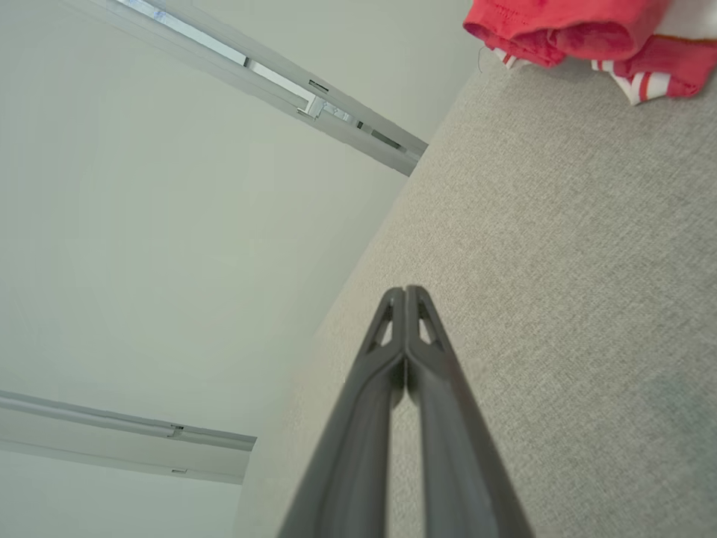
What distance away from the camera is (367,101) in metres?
0.69

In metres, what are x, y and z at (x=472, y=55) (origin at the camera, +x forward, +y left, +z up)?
(0.642, -0.205, 0.387)

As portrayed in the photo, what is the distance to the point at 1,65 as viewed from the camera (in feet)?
1.90

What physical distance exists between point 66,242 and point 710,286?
96.8 centimetres

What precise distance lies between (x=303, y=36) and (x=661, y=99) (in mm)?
607

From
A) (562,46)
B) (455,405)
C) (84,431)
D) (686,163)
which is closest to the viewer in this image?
(455,405)

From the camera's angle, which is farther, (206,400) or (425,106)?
(206,400)

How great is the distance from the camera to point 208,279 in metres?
0.86

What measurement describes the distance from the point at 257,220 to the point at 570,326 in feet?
2.35

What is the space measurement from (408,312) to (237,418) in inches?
47.17

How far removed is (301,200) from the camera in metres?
0.78

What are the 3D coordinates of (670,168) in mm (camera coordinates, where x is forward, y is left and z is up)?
(143, -133, 43)

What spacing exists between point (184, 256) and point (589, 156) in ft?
2.65

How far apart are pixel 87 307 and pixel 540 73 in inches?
38.81

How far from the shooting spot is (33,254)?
0.77m

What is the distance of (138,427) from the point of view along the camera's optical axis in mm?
1086

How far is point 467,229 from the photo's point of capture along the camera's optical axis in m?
0.26

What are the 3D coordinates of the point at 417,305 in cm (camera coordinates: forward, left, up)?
(9.6, -1.5, -0.9)

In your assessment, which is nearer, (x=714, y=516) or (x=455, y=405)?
(x=455, y=405)

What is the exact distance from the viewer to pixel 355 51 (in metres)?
0.64

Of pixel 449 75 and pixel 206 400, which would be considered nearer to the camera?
pixel 449 75

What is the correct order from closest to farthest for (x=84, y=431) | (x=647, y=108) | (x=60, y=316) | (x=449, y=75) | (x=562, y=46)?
(x=647, y=108) → (x=562, y=46) → (x=449, y=75) → (x=60, y=316) → (x=84, y=431)

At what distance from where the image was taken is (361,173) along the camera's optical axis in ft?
2.49
